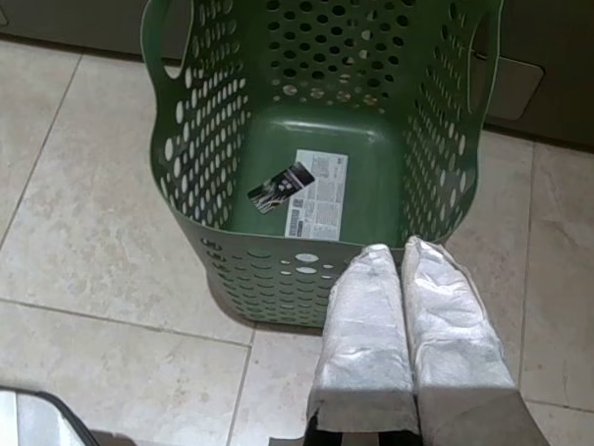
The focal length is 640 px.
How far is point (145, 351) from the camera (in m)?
0.776
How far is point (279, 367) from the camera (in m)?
0.782
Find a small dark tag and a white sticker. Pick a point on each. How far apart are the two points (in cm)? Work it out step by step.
Small dark tag: pixel (280, 186), depth ≈ 87.7 cm
White sticker: pixel (317, 194), depth ≈ 88.0 cm
Difference in the image plane ≈ 5.2 cm
Depth difference = 88.0 - 87.7 = 0.3 cm
Straight-line distance = √(difference in the image plane² + depth difference²) = √(5.2² + 0.3²) = 5.2 cm
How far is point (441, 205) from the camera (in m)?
0.630
